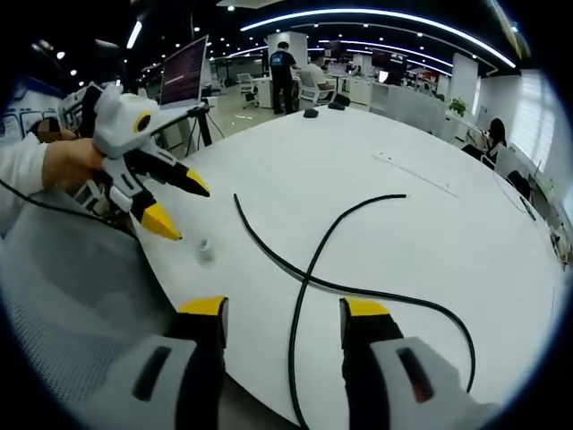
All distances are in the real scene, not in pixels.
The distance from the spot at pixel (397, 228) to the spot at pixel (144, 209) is 36.3 centimeters.
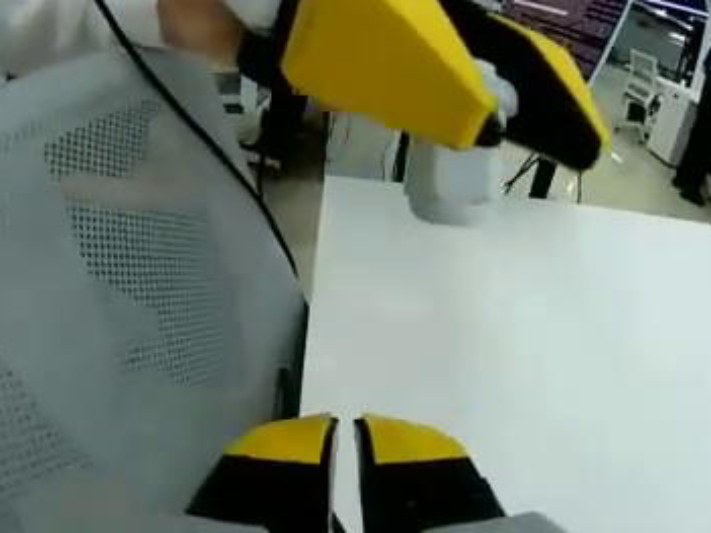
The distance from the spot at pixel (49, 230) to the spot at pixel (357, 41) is 16.0 centimeters.
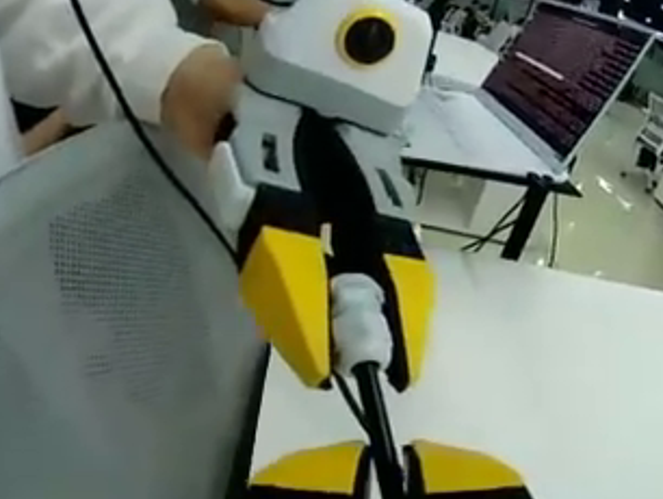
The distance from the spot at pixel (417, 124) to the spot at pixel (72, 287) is 51.5 centimeters.
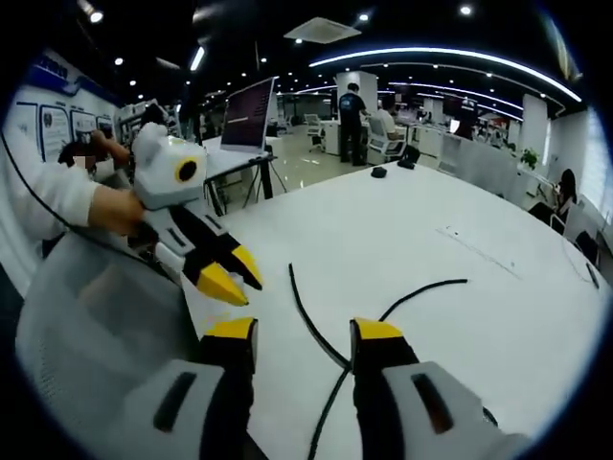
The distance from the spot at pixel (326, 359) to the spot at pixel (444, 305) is 21.8 centimeters.
